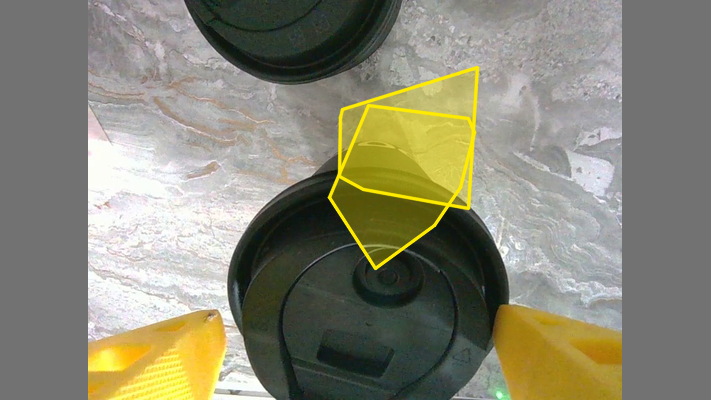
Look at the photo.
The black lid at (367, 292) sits 1.1 centimeters from the gripper's fingertips.
